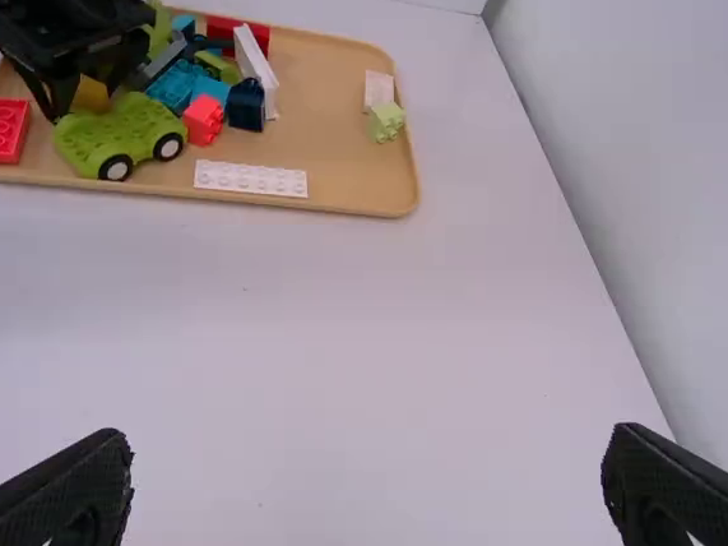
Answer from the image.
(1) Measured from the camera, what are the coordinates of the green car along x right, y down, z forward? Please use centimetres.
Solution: -20.9, -10.0, 39.4
